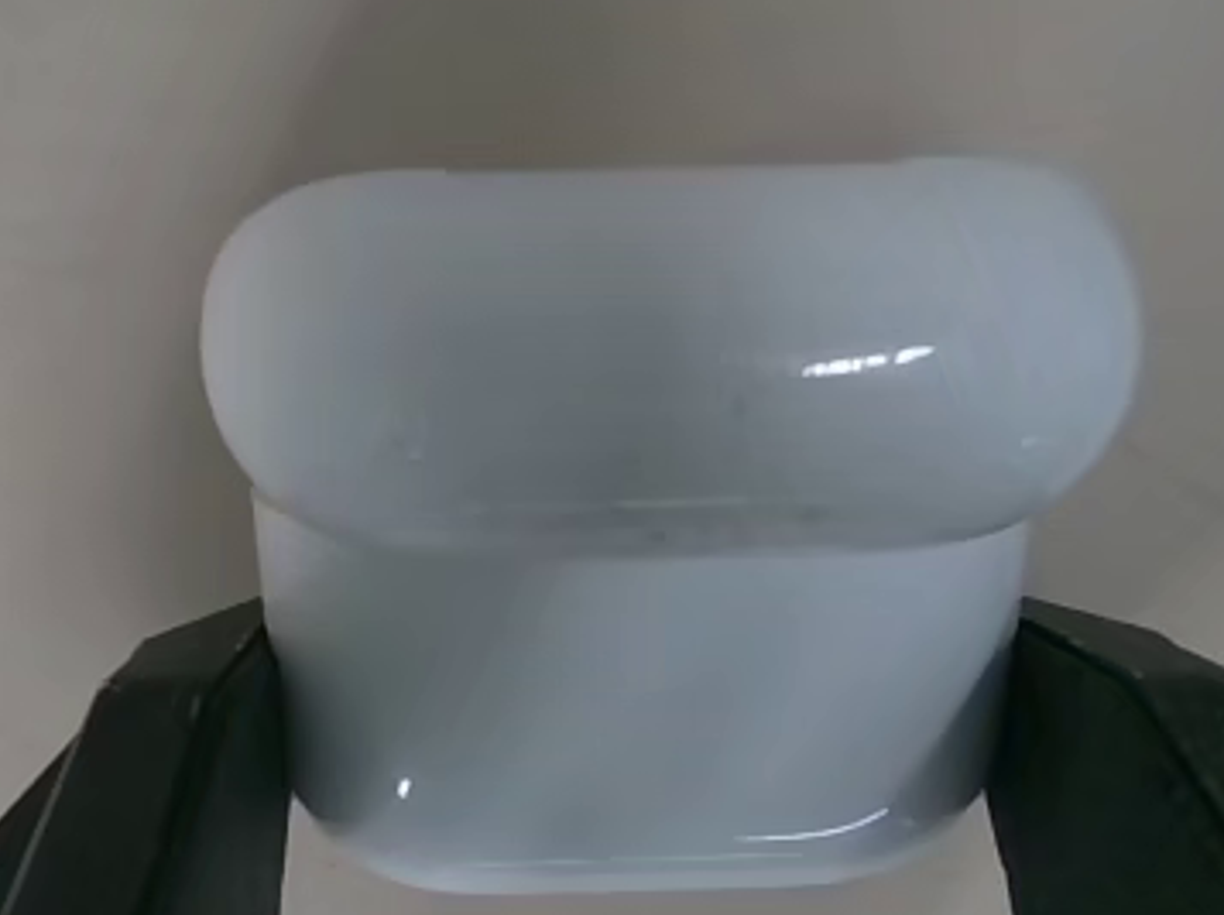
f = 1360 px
Let's figure out how wide the white case is. (in inches)
Answer:
1.8in
